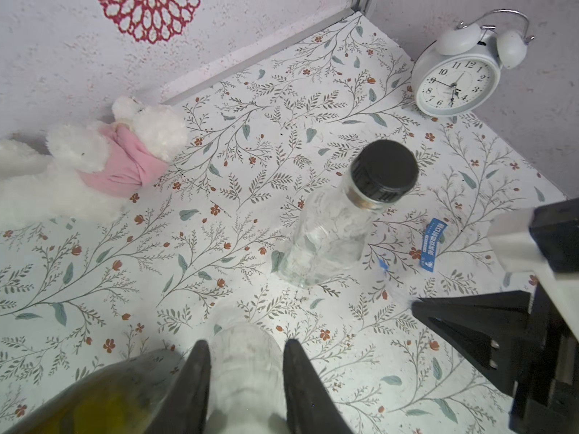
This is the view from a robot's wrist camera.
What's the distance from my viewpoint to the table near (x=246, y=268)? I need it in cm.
35.6
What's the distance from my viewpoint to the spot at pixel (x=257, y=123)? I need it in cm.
44.0
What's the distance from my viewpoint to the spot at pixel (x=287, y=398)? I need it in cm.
7.7
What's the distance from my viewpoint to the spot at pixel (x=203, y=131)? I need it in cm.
42.5
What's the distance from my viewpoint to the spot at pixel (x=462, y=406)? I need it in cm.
33.6
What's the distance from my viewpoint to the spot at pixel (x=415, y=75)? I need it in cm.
43.9
